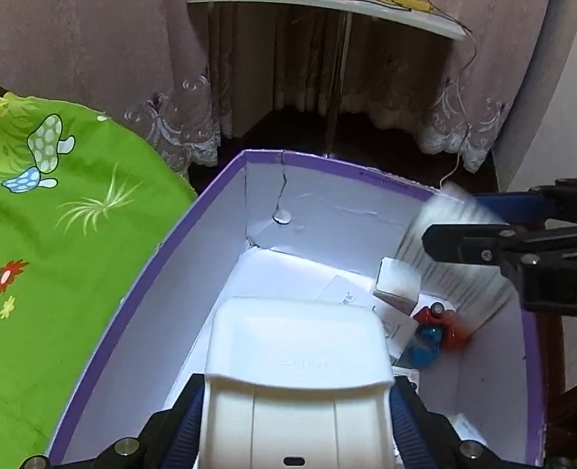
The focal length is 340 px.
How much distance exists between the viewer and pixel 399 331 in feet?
0.834

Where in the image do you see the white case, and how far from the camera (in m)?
[295,407], 0.092 m

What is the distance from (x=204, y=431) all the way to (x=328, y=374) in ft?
0.137

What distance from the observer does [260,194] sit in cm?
30.9

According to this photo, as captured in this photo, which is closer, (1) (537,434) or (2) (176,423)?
(2) (176,423)

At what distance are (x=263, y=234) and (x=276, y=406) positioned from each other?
257 mm

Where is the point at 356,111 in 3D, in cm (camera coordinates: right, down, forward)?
(31.4, -59.1, 151.5)

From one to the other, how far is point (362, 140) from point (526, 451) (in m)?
1.469

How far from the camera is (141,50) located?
0.666 meters

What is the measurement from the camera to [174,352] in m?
0.239

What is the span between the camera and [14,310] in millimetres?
172

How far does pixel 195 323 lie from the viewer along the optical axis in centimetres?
27.1

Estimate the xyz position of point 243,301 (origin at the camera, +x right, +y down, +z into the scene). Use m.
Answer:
(-0.016, 0.023, 0.114)

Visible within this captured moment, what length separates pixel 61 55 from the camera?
500mm

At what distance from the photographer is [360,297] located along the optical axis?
27.8 cm

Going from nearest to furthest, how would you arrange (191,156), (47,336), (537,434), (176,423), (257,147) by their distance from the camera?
(176,423)
(537,434)
(47,336)
(191,156)
(257,147)

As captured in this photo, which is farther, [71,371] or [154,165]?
[154,165]

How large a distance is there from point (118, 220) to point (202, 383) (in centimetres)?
17.4
